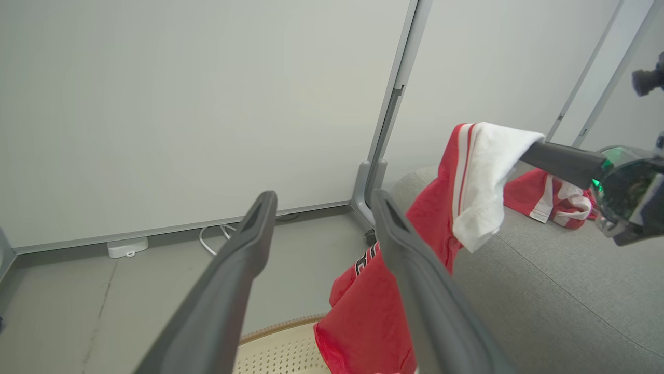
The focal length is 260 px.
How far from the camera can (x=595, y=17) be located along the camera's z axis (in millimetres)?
962

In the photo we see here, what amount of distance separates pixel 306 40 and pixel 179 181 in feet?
1.530

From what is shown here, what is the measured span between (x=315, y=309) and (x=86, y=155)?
61.3cm

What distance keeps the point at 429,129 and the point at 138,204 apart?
93.0 cm

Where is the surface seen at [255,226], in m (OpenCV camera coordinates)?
(-0.025, 0.015, 0.083)

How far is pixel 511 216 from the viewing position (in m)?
0.466

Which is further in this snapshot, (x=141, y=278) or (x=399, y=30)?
(x=399, y=30)

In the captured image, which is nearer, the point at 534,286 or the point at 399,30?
the point at 534,286

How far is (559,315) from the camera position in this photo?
0.339 m

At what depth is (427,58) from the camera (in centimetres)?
77.2

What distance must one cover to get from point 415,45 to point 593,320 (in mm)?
722

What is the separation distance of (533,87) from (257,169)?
3.790 ft

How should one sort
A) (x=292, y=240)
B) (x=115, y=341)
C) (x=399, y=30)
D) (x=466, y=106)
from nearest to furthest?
(x=115, y=341), (x=399, y=30), (x=292, y=240), (x=466, y=106)

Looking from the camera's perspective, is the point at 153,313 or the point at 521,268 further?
the point at 153,313

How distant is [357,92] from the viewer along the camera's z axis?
730 millimetres

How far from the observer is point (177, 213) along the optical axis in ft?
2.183

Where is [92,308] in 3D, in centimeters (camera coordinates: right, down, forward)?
(-52.5, 28.2, 52.5)

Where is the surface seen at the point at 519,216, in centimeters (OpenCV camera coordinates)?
(34.8, 6.9, 46.6)

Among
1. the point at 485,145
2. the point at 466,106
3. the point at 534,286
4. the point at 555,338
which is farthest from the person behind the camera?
the point at 466,106

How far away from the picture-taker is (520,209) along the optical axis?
0.474m

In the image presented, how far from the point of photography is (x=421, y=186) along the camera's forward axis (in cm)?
59.2

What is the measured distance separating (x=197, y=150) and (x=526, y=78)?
1218mm

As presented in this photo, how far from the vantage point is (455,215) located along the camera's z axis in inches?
7.07
